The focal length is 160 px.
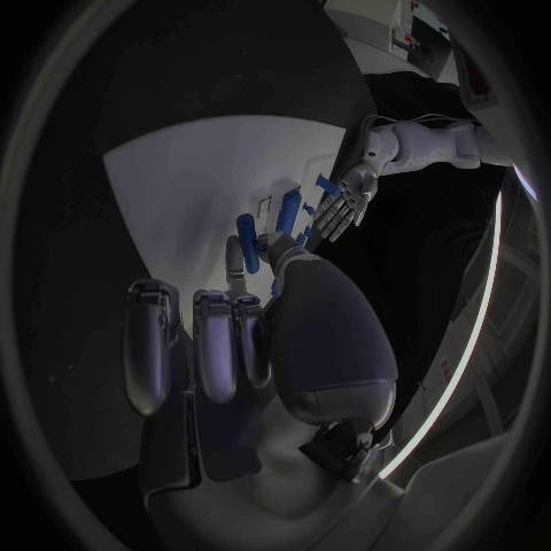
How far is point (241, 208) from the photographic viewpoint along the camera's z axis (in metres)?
0.15

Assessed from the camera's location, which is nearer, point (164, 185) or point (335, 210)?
point (164, 185)

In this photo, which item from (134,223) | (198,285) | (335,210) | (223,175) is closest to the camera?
(134,223)

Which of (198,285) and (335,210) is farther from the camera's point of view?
(335,210)

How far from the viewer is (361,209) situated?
1.014ft

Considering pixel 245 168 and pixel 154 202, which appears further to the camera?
pixel 245 168

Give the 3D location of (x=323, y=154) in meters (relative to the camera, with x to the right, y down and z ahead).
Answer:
(0.089, -0.168, 0.228)

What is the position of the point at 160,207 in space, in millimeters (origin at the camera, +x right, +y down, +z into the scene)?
(-72, -35, 81)

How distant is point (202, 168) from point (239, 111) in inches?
1.76

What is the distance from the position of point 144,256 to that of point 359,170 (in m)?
0.45

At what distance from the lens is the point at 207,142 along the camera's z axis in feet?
0.28

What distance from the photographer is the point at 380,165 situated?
0.31 metres

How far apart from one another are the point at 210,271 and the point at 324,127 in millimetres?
233

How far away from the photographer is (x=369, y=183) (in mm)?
306

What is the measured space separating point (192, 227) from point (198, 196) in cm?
2.1

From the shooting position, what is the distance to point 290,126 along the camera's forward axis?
5.43 inches

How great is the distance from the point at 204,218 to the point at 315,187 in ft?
0.74

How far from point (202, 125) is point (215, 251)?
98 mm

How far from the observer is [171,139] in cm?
6.5

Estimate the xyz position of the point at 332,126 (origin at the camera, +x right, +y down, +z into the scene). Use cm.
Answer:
(10.4, -20.3, 20.6)

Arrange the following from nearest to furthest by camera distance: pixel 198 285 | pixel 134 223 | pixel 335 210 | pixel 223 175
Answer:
pixel 134 223 < pixel 223 175 < pixel 198 285 < pixel 335 210

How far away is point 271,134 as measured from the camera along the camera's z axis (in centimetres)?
12.5

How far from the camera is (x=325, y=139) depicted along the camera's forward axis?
20.9 centimetres
